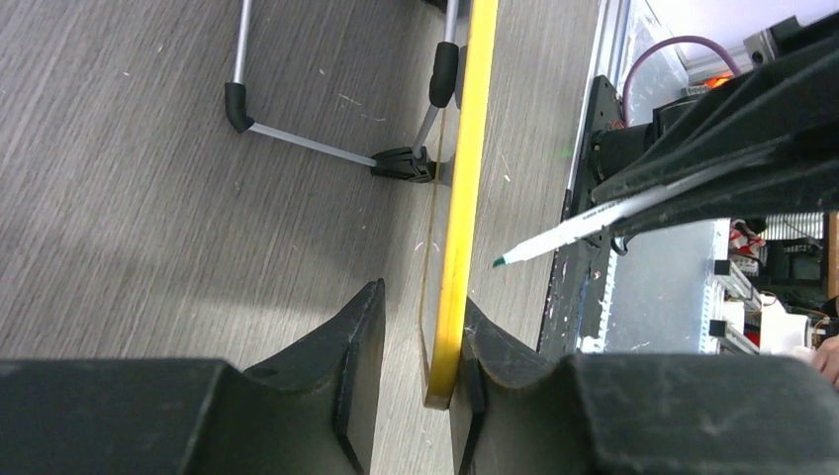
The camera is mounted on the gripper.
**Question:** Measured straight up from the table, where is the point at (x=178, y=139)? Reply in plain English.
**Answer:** It's 0.0 cm up.

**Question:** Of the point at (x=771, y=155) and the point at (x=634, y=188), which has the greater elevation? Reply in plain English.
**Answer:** It's the point at (x=771, y=155).

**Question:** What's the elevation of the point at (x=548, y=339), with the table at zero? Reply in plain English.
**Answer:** Its height is 0.0 cm.

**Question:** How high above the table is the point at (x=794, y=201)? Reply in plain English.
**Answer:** Its height is 21.7 cm.

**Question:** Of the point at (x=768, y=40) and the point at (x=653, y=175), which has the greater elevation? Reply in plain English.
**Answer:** The point at (x=768, y=40) is higher.

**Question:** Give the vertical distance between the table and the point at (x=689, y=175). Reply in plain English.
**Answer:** Its height is 18.6 cm.

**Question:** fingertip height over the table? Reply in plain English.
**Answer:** The drop is 12.8 cm.

